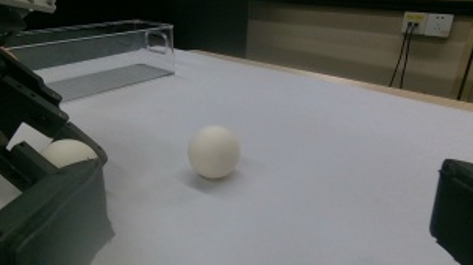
How about the white ball at (x=213, y=151), does it exceed 2cm across? Answer yes or no.
yes
Need the closer of the box at (x=91, y=58) and the white ball at (x=213, y=151) to the camera.
the white ball
